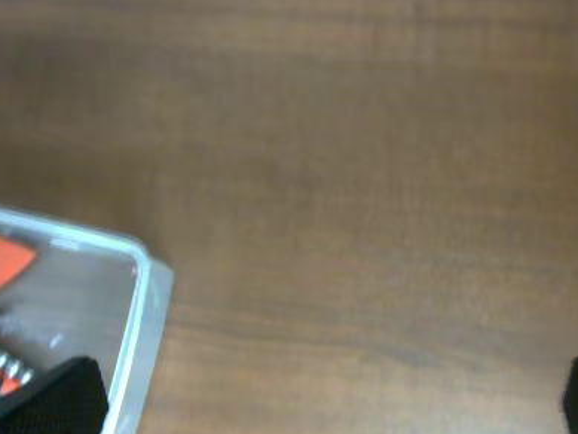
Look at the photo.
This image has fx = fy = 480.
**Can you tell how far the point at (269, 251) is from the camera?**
The point at (269, 251) sits about 42.6 centimeters away.

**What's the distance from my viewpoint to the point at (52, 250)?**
Roughly 44.1 centimeters from the viewpoint.

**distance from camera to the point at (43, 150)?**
Roughly 45.9 centimeters.

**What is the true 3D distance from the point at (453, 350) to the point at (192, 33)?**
It's about 37.6 centimeters.

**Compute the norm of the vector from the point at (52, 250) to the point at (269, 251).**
About 19.1 centimeters.

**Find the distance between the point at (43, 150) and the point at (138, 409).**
Somewhere around 24.6 centimeters.

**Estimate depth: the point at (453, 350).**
39.9 centimeters, roughly.

